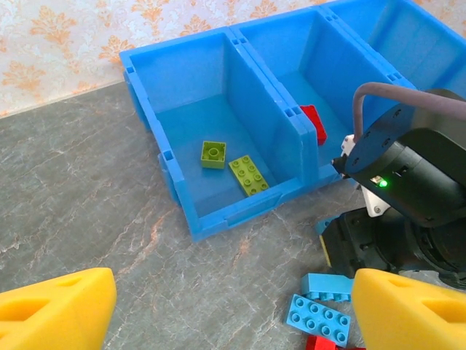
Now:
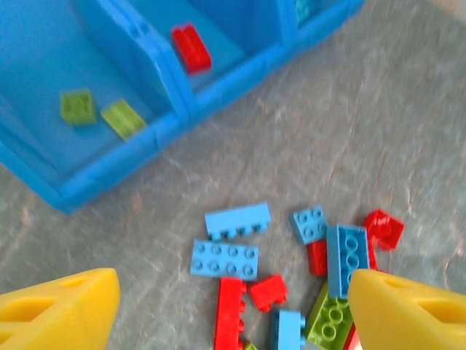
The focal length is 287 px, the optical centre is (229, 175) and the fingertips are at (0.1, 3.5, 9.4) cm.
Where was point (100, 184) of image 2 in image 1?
[227, 223]
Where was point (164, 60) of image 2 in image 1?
[307, 138]
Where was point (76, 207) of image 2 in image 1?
[202, 237]
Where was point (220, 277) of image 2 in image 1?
[314, 335]
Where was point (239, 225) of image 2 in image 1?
[336, 291]
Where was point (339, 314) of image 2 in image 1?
out of view
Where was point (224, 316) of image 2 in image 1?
out of view
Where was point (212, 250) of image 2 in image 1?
[310, 307]
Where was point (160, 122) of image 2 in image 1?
[285, 184]
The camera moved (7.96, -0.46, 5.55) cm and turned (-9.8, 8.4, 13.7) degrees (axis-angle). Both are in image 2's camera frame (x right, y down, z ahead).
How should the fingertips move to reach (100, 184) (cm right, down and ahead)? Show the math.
Same point in image 1: (227, 223)
Lens distortion: small
Without the rotation = (227, 223) rotated by (9.8, -8.4, -13.7) degrees = (191, 178)
Shift in x = 191 - 100 = 91 px
Pixels from centre = 191 - 229 = -38 px
Depth = (focal length × move right - pixels from centre × move ahead) / shift = (287 × 7.96 - (-38) × 5.55) / 91 = (2284.52 - (-210.9)) / 91 = 2495.42 / 91 = 27.4 cm
Right of the camera = (x - centre x) × depth / focal length = (100 - 229) × 27.4 / 287 = -12.3 cm
Down from the camera = (y - centre y) × depth / focal length = (184 - 175) × 27.4 / 287 = 0.9 cm
Offset = (right, down, depth) - fingertips = (-12.3, 0.9, 27.4) - (0.1, 3.5, 9.4) = (-12.4, -2.6, 18.0) cm
Between the fingers? no
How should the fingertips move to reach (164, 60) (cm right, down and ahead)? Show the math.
Same point in image 1: (307, 138)
Lens distortion: small
Without the rotation = (307, 138) rotated by (9.8, -8.4, -13.7) degrees = (249, 76)
Shift in x = 249 - 164 = 85 px
Pixels from centre = 249 - 229 = 20 px
Depth = (focal length × move right - pixels from centre × move ahead) / shift = (287 × 7.96 - 20 × 5.55) / 85 = (2284.52 - 111) / 85 = 2173.52 / 85 = 25.6 cm
Right of the camera = (x - centre x) × depth / focal length = (164 - 229) × 25.6 / 287 = -5.8 cm
Down from the camera = (y - centre y) × depth / focal length = (60 - 175) × 25.6 / 287 = -10.3 cm
Offset = (right, down, depth) - fingertips = (-5.8, -10.3, 25.6) - (0.1, 3.5, 9.4) = (-5.9, -13.8, 16.2) cm
Between the fingers? no
